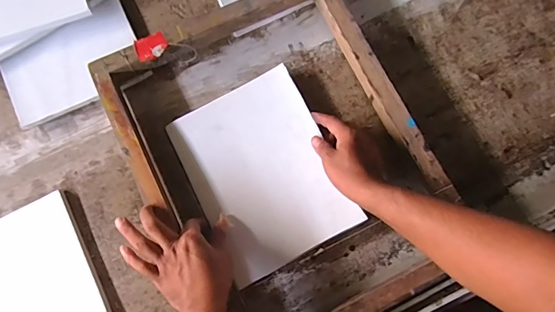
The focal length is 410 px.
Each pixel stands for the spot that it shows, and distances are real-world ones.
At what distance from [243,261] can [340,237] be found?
146 millimetres

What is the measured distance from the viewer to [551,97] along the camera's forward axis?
25.40 inches

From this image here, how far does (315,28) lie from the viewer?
690 millimetres

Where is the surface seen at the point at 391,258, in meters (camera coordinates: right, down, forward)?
(0.165, 0.149, 0.603)

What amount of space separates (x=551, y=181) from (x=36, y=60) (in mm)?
813

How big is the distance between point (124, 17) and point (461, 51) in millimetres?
551

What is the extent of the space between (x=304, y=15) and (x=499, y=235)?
0.455m

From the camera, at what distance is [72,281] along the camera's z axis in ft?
1.932

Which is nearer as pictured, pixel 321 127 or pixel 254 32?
pixel 321 127

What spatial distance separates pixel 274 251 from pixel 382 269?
0.158 meters

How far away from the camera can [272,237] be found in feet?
2.003

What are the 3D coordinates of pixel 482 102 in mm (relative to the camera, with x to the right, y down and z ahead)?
(321, -85, 651)

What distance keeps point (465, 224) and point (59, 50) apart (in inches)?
25.00

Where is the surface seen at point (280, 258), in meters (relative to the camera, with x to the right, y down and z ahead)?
(0.004, 0.149, 0.605)

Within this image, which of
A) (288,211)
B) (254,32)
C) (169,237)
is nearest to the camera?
(169,237)

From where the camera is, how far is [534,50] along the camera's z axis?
0.666 meters

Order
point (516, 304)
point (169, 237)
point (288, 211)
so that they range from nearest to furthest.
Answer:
point (516, 304)
point (169, 237)
point (288, 211)

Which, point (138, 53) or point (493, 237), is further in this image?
point (138, 53)

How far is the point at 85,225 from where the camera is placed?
615 mm

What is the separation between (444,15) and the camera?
0.685m

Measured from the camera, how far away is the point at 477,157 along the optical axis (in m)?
0.634

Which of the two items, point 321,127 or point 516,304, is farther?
point 321,127

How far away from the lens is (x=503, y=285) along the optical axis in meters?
0.412
